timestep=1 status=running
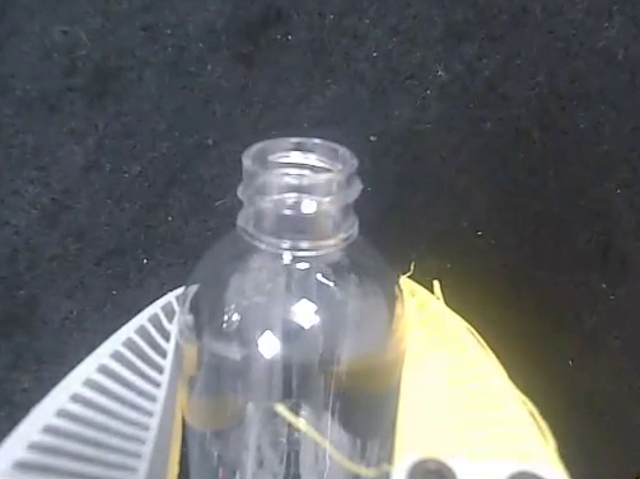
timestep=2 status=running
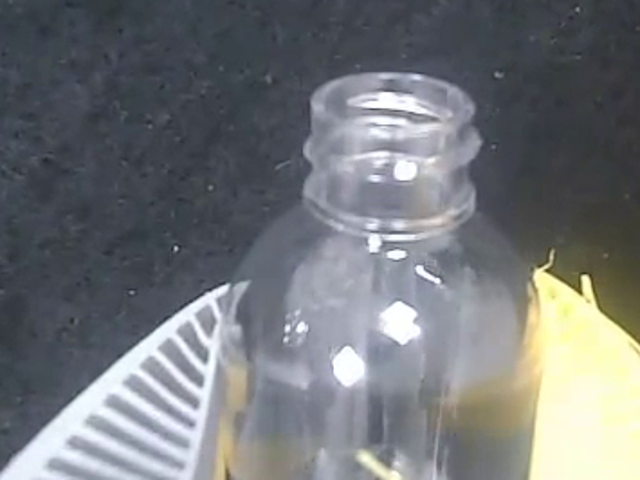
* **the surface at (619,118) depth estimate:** 6.4 inches.
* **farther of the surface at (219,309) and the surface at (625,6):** The surface at (625,6).
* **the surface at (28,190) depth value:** 6.2 inches.
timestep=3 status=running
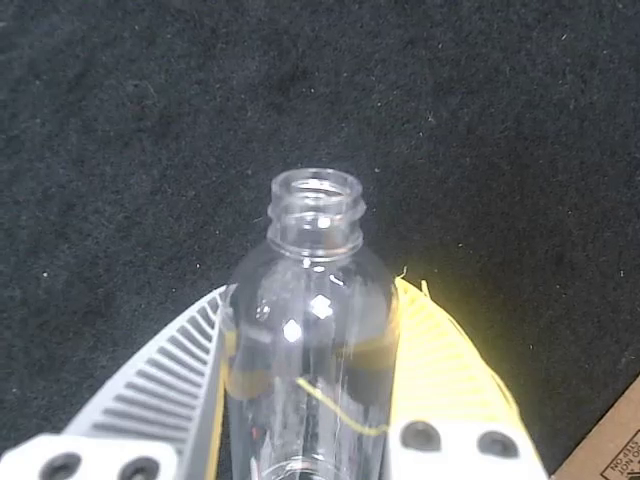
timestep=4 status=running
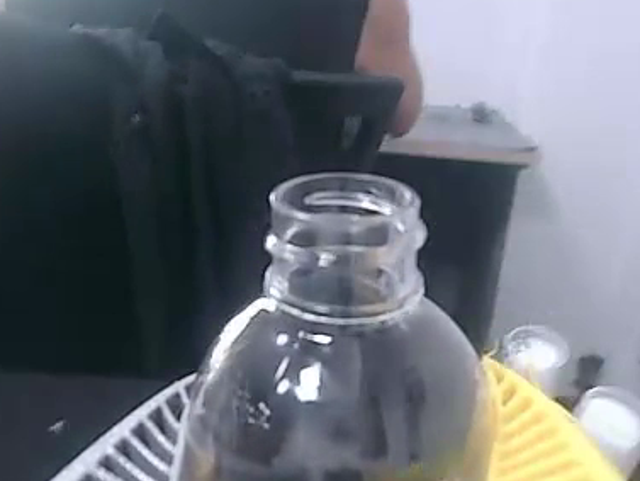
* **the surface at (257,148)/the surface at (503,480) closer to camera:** The surface at (503,480).
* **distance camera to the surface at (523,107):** 79.7 inches.
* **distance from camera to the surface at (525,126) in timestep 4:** 79.6 inches.
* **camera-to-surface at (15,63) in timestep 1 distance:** 5.7 inches.
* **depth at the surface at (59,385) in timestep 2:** 6.4 inches.
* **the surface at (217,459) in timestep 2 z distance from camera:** 3.9 inches.
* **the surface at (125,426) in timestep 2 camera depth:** 3.9 inches.
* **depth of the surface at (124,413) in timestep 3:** 3.2 inches.
